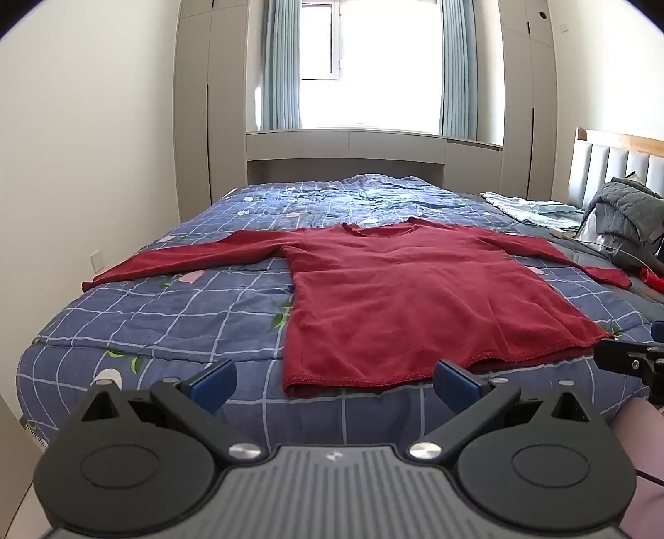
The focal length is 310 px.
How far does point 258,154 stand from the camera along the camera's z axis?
6.322ft

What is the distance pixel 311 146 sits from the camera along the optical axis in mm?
1916

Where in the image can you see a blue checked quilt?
(166, 315)

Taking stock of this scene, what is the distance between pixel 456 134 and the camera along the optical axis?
226.0 cm

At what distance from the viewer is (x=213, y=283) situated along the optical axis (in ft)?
1.429

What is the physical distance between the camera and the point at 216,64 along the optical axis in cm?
160.3

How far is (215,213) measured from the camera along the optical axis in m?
0.898

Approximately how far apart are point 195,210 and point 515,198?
209.3 centimetres

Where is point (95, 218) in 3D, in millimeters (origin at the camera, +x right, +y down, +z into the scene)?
(-1165, -327, 1140)

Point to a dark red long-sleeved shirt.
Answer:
[394,299]

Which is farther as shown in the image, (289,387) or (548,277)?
(548,277)

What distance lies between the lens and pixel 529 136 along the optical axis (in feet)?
6.002

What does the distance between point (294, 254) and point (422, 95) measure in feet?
7.982

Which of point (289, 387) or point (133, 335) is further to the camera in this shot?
point (133, 335)

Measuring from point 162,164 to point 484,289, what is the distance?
207.9 cm

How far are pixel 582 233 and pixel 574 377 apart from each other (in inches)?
34.75

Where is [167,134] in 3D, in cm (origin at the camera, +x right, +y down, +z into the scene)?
(-115.1, -103.9, 170.1)

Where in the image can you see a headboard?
(618, 162)

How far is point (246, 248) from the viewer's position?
1.714ft

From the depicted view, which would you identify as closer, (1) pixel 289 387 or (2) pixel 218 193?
(1) pixel 289 387
